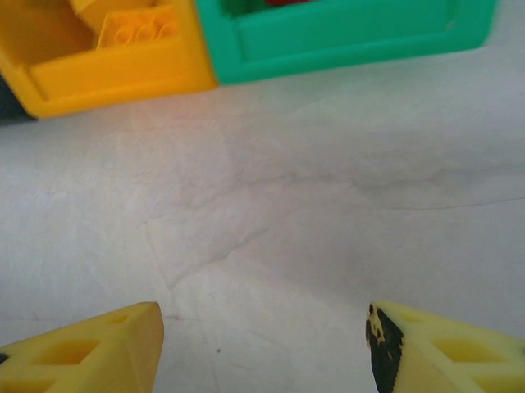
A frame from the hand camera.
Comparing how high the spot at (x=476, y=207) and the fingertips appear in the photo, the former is higher.
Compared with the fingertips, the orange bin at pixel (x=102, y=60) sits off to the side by 8.4 cm left.
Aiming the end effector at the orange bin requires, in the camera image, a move up.
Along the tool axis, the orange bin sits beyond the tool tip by 11.4 cm.
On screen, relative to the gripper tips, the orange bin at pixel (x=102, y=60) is higher.
